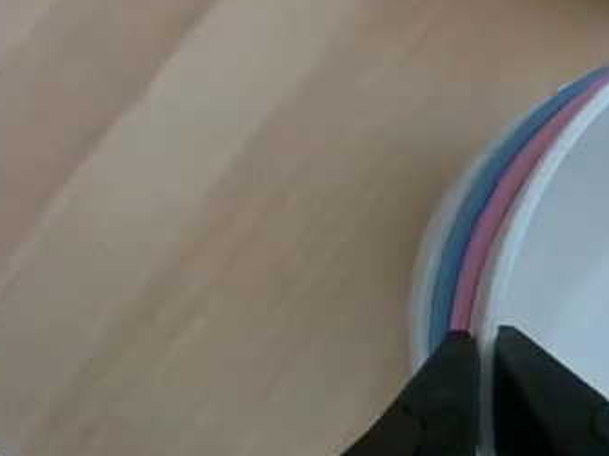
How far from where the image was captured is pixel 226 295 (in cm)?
18.8

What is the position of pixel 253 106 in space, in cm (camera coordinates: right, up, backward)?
(-1.4, 3.8, -19.0)

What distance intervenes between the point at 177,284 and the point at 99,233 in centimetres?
2.5

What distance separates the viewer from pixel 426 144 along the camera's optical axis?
0.700 feet

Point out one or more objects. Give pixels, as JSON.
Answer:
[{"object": "top white bowl", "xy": [509, 267]}]

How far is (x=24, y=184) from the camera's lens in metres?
0.30

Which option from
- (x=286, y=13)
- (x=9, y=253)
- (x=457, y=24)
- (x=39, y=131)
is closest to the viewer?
(x=9, y=253)

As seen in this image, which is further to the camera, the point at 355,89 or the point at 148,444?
the point at 355,89

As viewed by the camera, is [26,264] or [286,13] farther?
[286,13]

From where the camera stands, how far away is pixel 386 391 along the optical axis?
210 mm

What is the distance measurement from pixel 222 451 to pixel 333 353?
1.82 inches

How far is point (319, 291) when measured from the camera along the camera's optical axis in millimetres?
199

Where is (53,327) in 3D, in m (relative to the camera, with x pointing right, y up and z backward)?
(-0.066, -0.027, -0.171)

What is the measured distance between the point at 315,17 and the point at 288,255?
0.256 ft

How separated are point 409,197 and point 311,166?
0.128 feet

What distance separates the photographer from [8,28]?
11.74 inches

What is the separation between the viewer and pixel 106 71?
1.029 ft

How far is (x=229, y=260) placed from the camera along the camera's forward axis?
0.19 meters
